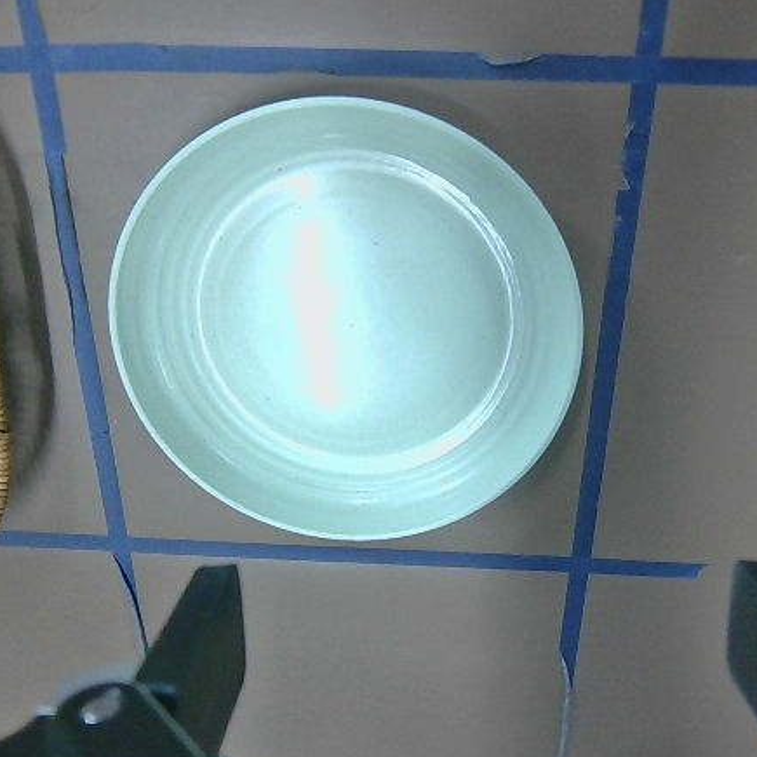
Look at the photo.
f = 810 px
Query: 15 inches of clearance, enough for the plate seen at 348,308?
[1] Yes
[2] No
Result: [1] Yes
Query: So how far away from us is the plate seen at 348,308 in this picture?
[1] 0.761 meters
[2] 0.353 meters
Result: [2] 0.353 meters
